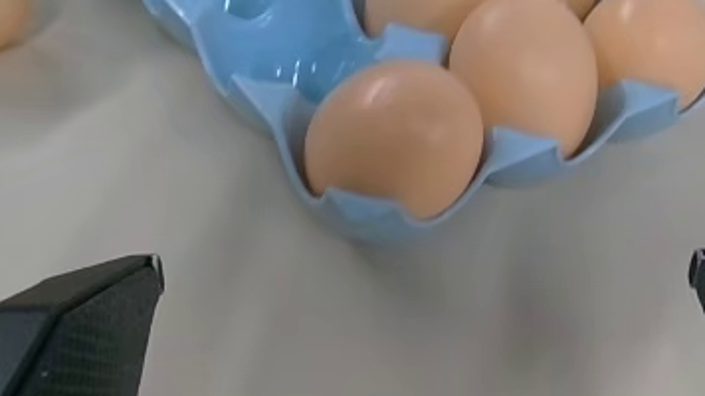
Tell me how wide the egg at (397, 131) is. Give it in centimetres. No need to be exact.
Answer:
4 centimetres
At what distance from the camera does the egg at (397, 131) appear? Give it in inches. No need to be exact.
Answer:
7 inches
